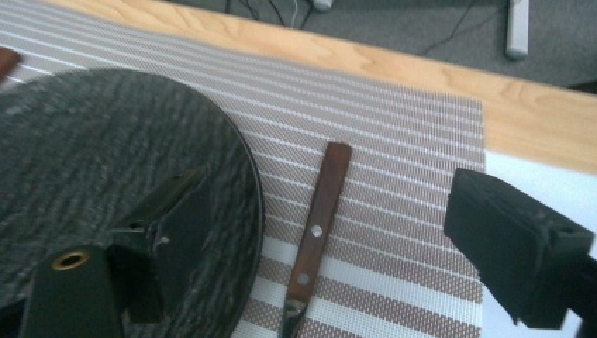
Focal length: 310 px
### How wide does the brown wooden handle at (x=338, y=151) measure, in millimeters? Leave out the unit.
13

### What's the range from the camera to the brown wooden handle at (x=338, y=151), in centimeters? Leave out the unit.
19.4

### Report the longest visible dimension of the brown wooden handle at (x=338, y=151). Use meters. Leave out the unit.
0.095

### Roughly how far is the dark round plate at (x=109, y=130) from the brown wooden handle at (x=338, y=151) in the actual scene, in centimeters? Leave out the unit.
14.4

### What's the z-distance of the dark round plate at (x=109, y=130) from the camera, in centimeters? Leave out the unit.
19.0

